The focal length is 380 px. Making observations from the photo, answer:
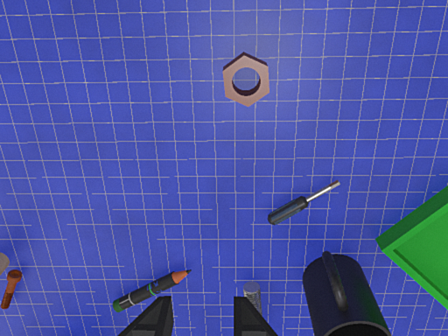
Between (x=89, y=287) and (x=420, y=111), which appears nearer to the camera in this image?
(x=420, y=111)

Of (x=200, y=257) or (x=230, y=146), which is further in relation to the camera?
(x=200, y=257)

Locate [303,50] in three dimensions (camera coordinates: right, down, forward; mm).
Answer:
(69, -103, 333)

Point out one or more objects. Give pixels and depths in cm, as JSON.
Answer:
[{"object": "mug", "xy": [342, 309], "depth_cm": 35.3}, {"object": "bolt", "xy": [10, 287], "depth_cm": 44.6}, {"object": "nut", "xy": [255, 91], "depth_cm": 33.4}, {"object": "marker", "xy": [148, 290], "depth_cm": 44.0}, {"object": "screwdriver", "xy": [296, 205], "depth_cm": 38.6}]

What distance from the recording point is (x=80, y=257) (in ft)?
1.443

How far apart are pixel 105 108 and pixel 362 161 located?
256 mm

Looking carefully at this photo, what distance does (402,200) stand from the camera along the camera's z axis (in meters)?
0.396

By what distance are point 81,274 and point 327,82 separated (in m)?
0.348

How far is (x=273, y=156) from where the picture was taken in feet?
1.240

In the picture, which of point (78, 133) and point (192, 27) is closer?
point (192, 27)

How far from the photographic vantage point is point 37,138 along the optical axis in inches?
14.82

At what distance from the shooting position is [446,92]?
34.6 cm

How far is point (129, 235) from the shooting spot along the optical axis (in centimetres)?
42.4

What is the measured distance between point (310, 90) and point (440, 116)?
0.126m

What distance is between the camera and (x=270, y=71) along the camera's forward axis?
1.122 ft

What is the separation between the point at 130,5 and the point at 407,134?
278mm

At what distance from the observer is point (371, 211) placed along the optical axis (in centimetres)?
40.3

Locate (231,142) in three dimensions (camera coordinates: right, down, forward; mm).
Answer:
(7, -25, 373)
